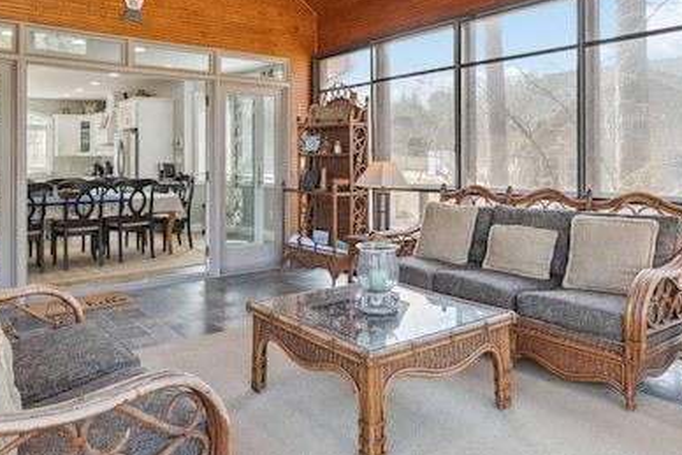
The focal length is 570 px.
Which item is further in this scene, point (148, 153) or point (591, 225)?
point (148, 153)

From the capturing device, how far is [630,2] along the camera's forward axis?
425cm

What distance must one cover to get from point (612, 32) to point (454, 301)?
260 cm

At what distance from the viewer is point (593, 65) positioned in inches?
176

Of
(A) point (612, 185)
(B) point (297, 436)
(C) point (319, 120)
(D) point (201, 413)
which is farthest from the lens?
(C) point (319, 120)

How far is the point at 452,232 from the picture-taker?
4.47 metres

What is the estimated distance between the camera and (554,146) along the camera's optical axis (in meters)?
4.75

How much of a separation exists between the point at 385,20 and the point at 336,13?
0.84 m

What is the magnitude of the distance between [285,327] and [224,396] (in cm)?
61

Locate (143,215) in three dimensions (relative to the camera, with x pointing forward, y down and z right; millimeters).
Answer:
(6844, -156, -2422)

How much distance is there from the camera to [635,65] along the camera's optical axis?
4245 millimetres

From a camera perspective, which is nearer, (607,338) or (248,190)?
(607,338)

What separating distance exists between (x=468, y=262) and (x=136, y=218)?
421 centimetres

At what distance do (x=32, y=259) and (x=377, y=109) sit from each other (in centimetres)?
459

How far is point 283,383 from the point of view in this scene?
128 inches

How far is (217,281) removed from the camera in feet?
19.7

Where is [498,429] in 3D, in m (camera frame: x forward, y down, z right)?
(2.76, 0.93, 0.73)

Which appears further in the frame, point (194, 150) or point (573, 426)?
point (194, 150)

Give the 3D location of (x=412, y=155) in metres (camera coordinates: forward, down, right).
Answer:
(5.96, -0.76, 0.73)

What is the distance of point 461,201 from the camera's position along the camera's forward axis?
16.8ft

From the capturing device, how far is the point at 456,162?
549cm

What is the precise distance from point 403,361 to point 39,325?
10.7 feet

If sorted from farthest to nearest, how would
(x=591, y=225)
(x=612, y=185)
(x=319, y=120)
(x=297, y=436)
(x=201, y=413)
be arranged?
(x=319, y=120)
(x=612, y=185)
(x=591, y=225)
(x=297, y=436)
(x=201, y=413)
